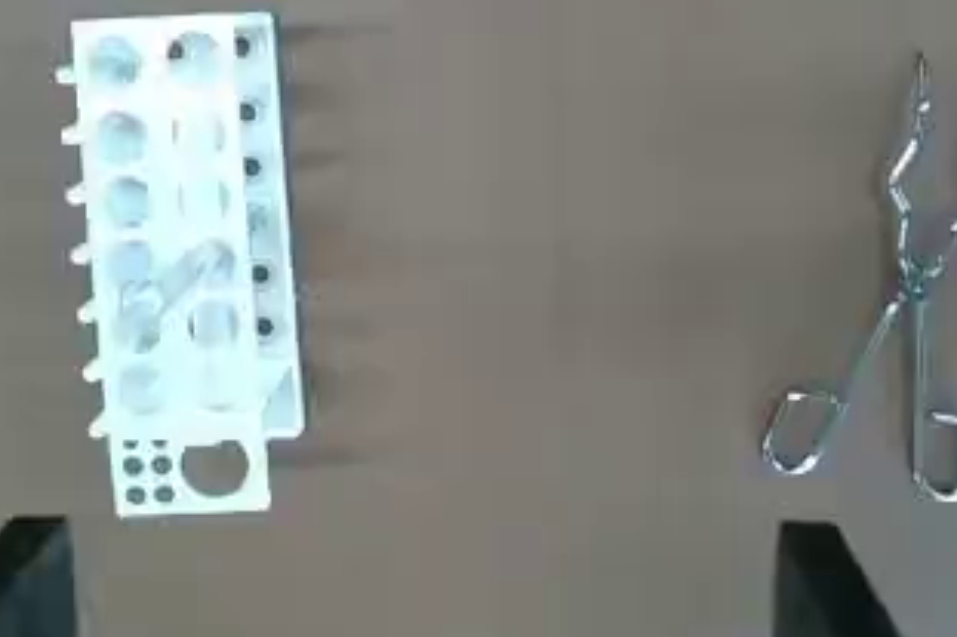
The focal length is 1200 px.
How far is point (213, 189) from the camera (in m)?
0.527
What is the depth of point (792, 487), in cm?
63.0
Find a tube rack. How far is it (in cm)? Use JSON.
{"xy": [183, 263], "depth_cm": 52.0}
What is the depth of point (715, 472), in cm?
62.9
